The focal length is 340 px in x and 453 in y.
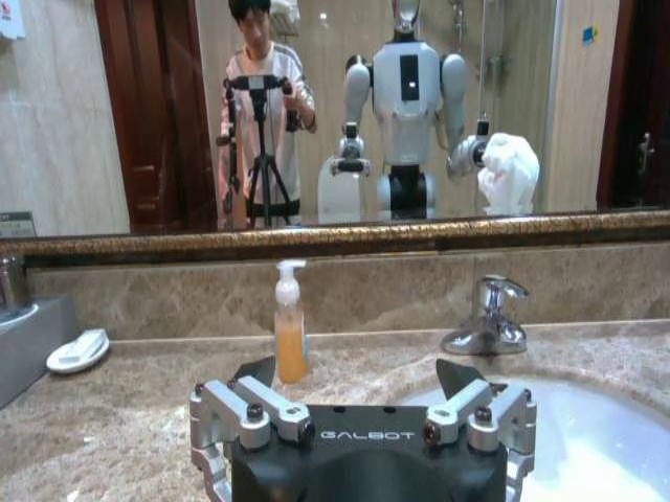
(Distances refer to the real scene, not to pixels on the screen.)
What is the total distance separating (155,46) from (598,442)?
2155 millimetres

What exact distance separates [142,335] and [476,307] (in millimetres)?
676

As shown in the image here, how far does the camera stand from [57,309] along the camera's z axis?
66.8 centimetres

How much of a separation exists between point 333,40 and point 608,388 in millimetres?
2491

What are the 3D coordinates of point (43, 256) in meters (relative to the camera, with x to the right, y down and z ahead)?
(-0.590, 0.003, 0.675)

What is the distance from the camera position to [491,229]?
654mm

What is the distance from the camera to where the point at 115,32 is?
5.583 feet

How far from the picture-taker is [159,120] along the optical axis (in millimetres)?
1877

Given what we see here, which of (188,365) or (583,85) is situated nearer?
(188,365)

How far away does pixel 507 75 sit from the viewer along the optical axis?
7.850 ft

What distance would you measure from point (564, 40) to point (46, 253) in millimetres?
2602

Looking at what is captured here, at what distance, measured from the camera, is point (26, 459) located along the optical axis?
0.456 meters

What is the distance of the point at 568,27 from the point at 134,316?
2.514m

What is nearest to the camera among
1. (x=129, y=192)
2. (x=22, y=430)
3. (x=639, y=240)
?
(x=22, y=430)

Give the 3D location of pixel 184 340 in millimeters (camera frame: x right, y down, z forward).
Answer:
(-324, 136, 714)

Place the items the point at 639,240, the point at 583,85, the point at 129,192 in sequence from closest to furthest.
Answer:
the point at 639,240
the point at 129,192
the point at 583,85

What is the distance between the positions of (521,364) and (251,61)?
1654mm

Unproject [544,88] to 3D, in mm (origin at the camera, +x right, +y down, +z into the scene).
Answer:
(1380, -833, 2240)

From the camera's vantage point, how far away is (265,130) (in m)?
1.743

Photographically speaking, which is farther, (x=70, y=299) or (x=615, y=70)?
(x=615, y=70)

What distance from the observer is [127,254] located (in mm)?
679

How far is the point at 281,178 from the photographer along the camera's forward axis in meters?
1.807

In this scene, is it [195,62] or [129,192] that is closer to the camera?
[129,192]
